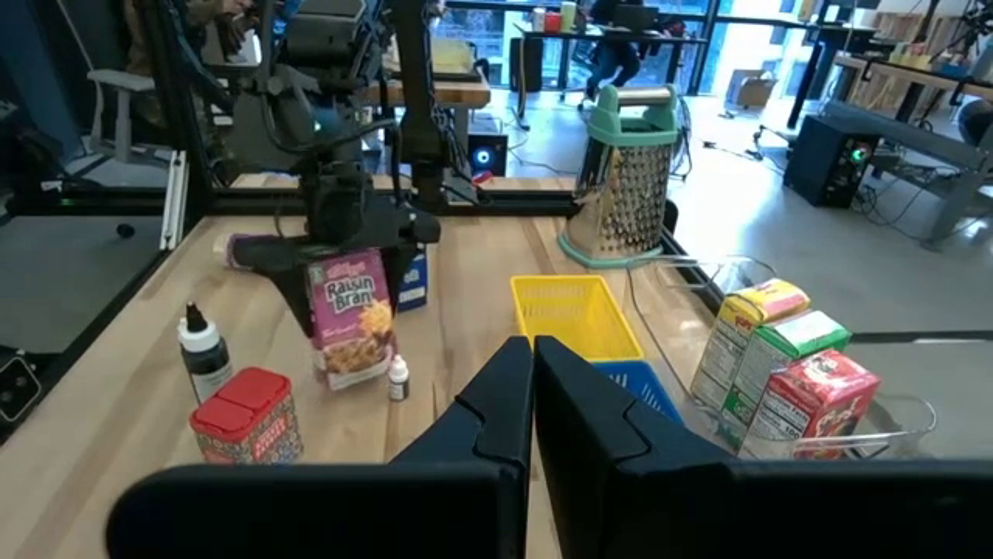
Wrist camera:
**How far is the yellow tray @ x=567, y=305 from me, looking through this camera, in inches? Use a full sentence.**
From the viewpoint of this photo, the yellow tray @ x=567, y=305 is 23.8 in away.

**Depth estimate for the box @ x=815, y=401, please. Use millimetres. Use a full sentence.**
The box @ x=815, y=401 lies at roughly 343 mm from the camera.

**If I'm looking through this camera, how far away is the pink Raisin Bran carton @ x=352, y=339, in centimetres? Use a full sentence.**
In camera coordinates, the pink Raisin Bran carton @ x=352, y=339 has a depth of 47.0 cm.

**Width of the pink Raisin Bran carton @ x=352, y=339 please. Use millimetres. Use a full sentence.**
In reality, the pink Raisin Bran carton @ x=352, y=339 is 74 mm wide.

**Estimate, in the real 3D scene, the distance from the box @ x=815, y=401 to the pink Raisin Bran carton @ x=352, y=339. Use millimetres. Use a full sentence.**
The 3D distance between the box @ x=815, y=401 and the pink Raisin Bran carton @ x=352, y=339 comes to 375 mm.

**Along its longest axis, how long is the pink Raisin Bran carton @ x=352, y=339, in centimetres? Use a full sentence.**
The estimate for the length of the pink Raisin Bran carton @ x=352, y=339 is 12.5 cm.

